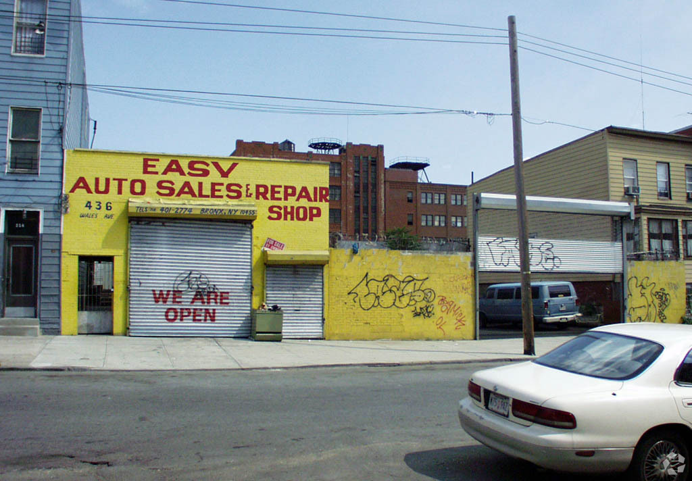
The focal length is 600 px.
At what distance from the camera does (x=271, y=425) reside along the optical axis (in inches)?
303

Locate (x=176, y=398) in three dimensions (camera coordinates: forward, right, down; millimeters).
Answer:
(9234, -2617, 2440)

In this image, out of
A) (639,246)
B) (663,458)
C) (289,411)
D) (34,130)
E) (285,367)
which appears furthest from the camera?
(639,246)

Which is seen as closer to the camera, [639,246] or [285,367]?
[285,367]

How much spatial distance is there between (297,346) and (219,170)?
5933 millimetres

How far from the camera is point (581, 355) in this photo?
6.27m

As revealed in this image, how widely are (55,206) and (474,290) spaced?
13461mm

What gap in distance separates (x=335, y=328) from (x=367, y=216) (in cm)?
5929

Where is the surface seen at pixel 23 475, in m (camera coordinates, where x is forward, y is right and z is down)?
(5.62, -3.02, 2.20)

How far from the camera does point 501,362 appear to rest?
50.9 ft

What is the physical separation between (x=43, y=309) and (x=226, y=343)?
16.8 ft

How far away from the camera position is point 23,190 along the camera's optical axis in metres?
16.7

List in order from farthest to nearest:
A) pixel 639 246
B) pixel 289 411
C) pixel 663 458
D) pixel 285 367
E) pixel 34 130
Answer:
pixel 639 246
pixel 34 130
pixel 285 367
pixel 289 411
pixel 663 458

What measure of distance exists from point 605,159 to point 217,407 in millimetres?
24001

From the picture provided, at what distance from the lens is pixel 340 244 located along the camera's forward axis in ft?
63.8

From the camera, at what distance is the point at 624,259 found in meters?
23.2

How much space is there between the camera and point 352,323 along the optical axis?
63.0 ft

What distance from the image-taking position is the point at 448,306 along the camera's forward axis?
20297mm

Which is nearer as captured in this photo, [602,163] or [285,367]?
[285,367]

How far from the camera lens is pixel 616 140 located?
90.6ft

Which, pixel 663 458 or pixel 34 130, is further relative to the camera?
pixel 34 130

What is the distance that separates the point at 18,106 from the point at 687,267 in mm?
28071

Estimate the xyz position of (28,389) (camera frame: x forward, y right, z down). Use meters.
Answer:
(9.54, -5.05, 2.37)
